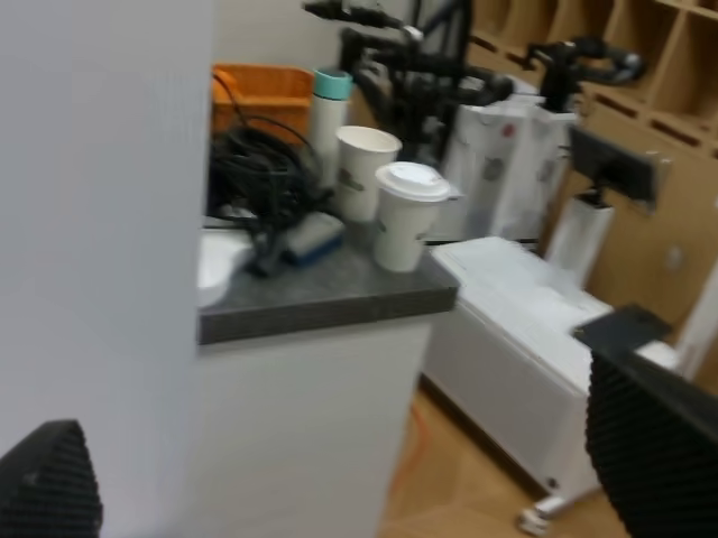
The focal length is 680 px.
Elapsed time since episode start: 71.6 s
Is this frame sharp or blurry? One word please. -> Blurry
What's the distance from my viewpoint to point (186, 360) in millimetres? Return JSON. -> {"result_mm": 689}
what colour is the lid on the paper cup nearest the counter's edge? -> white
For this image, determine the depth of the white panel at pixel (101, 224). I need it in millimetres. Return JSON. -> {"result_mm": 560}
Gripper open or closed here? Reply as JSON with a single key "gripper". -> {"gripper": "open"}
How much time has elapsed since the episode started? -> 71.6 s
